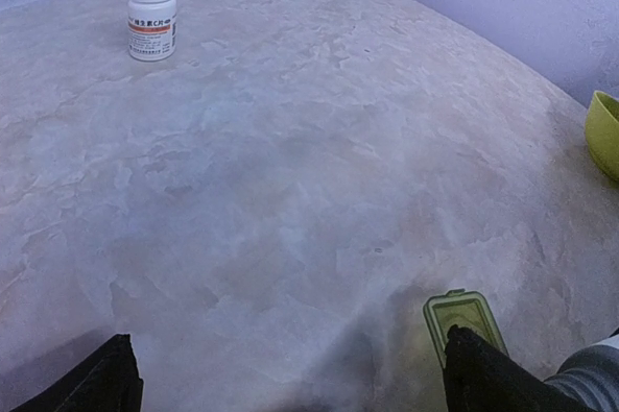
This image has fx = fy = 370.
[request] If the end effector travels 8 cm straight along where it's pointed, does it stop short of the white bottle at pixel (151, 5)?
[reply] yes
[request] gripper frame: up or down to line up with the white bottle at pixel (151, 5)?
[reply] It's up.
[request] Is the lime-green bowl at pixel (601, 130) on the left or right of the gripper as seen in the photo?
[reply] Going by the photo, right.
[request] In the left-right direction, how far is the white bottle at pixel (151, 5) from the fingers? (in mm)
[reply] Estimate: 85 mm left.
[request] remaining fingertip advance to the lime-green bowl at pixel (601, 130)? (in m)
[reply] Estimated 0.173 m.
